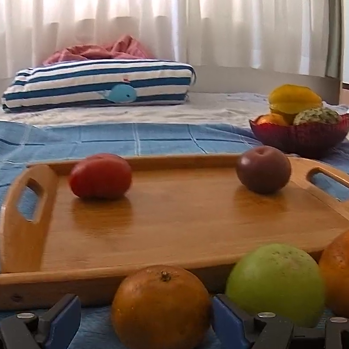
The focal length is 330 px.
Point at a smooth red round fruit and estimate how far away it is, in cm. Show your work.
Pixel: (100, 176)
Endpoints: (69, 176), (132, 177)
Apparent span = √((132 − 69)² + (177 − 176)²) = 63 px
Physical span ≈ 6.4 cm
Depth = focal length × physical span / apparent span = 330 × 6.4 / 63 = 33.5 cm
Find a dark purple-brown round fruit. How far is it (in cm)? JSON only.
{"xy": [264, 170], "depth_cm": 34.3}
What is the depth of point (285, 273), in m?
0.16
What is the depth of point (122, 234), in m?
0.28
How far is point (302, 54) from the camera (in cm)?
153.5
